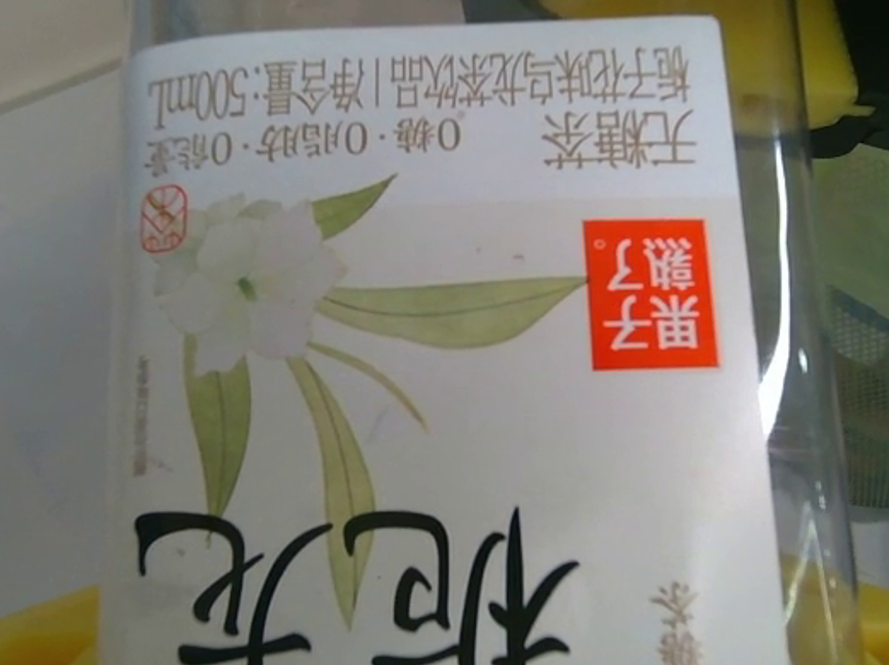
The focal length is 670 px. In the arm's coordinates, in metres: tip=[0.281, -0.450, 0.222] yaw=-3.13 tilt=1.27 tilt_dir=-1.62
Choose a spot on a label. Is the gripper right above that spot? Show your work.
Label: pixel (437, 362)
Where the gripper would land: (481, 592)
Offset right in the picture: about -0.013 m
Offset up in the picture: about -0.007 m, ignoring height (the point only appears above the landing spot because of the viewpoint)
Picture right, in the arm's axes = (cos(yaw), sin(yaw)) = (cos(-3.13), sin(-3.13)) = (-1.000, -0.012)
Picture up, in the arm's axes = (-sin(yaw), cos(yaw)) = (0.012, -1.000)
Move = offset right * picture right + offset up * picture up = -0.013 * (-1.000, -0.012) + (-0.007) * (0.012, -1.000) = (0.013, 0.007) m
New position = tip + move = (0.281, -0.450) + (0.013, 0.007) = (0.294, -0.443) m
Length of the move = sqrt(0.013^2 + 0.007^2) = 0.015 m
Lined up (within 0.02 m)? 0.015 < 0.02, so yes
